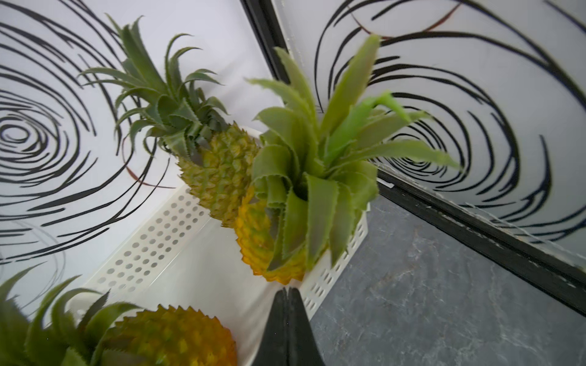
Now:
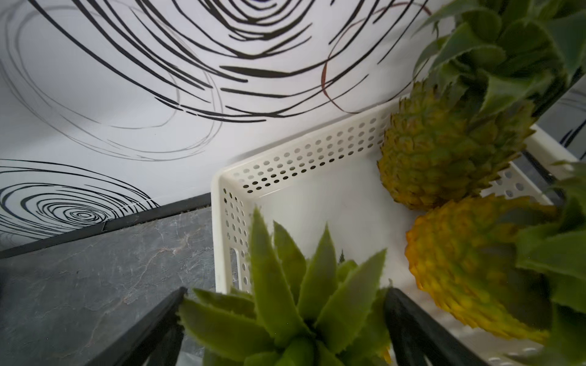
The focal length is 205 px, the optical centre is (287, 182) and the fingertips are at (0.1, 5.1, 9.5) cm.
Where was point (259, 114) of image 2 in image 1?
[98, 226]
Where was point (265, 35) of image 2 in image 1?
[55, 173]
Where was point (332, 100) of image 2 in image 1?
[157, 185]
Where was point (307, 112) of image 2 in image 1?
[143, 203]
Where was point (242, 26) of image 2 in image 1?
[29, 176]
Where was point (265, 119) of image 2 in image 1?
[108, 227]
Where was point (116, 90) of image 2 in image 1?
out of view
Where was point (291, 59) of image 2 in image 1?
[93, 177]
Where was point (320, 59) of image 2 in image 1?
[118, 166]
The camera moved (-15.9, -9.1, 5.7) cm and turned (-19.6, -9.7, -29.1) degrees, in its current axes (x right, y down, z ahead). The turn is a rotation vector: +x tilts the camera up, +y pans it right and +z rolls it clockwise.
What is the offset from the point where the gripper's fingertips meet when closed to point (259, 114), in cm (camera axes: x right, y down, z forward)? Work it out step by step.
Match in image 1: (98, 226)
Lens distortion: small
Without the rotation = (98, 226) rotated by (19.6, 9.7, 29.1) degrees = (163, 74)
Parallax in x = 163 − 259 = -96 px
Pixels from centre = 163 − 287 = -124 px
Depth = (focal length × move right − pixels from centre × move ahead) / parallax = (205 × (-15.9) − (-124) × 5.7) / (-96) = (-3259.5 − (-706.8)) / (-96) = -2552.7 / (-96) = 26.6 cm
Right of the camera ≈ -3.5 cm
Down from the camera ≈ -8.2 cm
From the fingertips = (right, down, depth) − fingertips = (-3.5, -8.2, 26.6) − (0.1, 5.1, 9.5) = (-3.6, -13.3, 17.1) cm
Is that point where the fingertips would close? no
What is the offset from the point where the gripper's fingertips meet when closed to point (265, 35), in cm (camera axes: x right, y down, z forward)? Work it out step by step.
Match in image 1: (55, 173)
Lens distortion: small
Without the rotation = (55, 173) rotated by (19.6, 9.7, 29.1) degrees = (140, 1)
Parallax in x = 140 − 265 = -125 px
Pixels from centre = 140 − 287 = -147 px
Depth = (focal length × move right − pixels from centre × move ahead) / parallax = (205 × (-15.9) − (-147) × 5.7) / (-125) = (-3259.5 − (-837.9)) / (-125) = -2421.6 / (-125) = 19.4 cm
Right of the camera ≈ -2.1 cm
Down from the camera ≈ -13.0 cm
From the fingertips = (right, down, depth) − fingertips = (-2.1, -13.0, 19.4) − (0.1, 5.1, 9.5) = (-2.2, -18.1, 9.9) cm
Is that point where the fingertips would close? no
